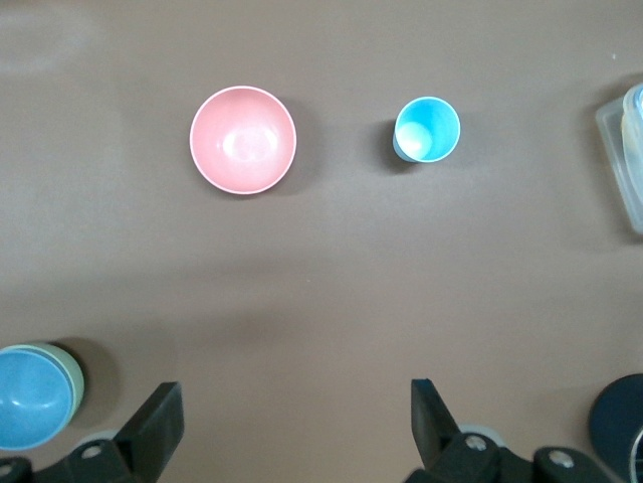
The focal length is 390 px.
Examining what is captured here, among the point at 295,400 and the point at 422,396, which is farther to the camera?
the point at 295,400

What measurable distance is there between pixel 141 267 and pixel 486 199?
49.9 cm

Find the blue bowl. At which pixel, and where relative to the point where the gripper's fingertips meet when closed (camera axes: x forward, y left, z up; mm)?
(30, 397), offset (386, 408, -161)

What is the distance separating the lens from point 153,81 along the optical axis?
53.2 centimetres

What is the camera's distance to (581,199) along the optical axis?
1.775ft

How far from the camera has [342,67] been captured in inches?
20.77

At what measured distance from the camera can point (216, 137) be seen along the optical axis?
0.516 m

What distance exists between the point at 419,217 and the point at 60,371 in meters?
0.529

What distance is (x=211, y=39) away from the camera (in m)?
0.526

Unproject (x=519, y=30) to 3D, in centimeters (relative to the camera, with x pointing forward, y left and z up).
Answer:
(52.1, -26.5, 28.7)

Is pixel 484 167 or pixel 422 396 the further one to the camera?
pixel 484 167

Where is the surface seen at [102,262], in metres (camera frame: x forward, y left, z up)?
(0.555, 0.318, -0.027)

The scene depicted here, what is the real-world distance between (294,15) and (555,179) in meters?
0.423

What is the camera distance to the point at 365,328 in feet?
1.838

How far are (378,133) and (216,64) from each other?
24.0cm

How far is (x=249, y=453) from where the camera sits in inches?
22.85

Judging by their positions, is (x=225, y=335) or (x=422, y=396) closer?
(x=422, y=396)

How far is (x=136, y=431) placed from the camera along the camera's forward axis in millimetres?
114
